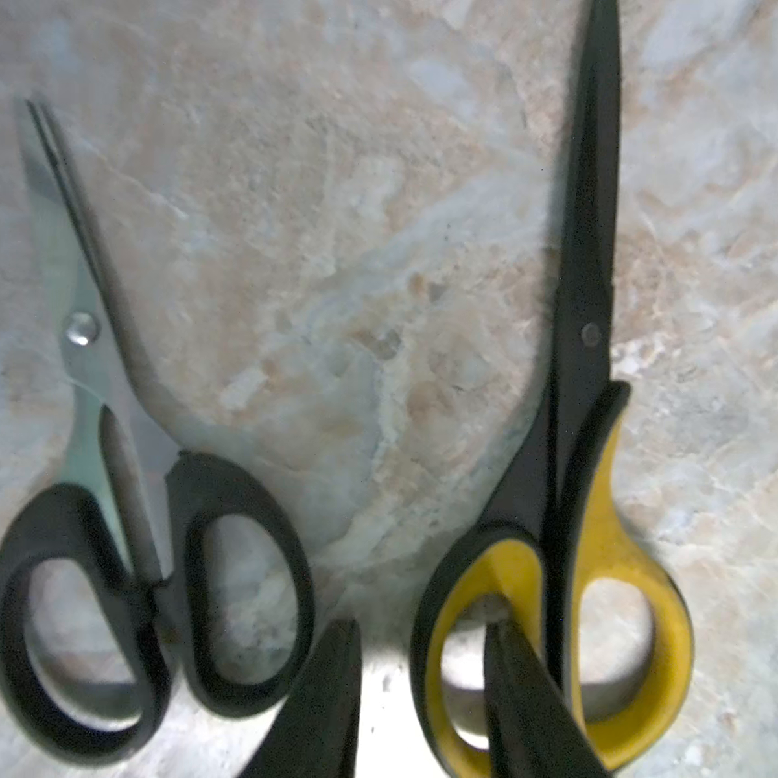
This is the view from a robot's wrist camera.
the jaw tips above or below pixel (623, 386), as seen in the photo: below
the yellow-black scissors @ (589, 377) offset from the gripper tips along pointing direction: 1 inch
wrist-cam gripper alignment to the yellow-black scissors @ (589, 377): 1 inch right, then 2 inches up
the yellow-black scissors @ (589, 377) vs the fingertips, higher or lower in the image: higher
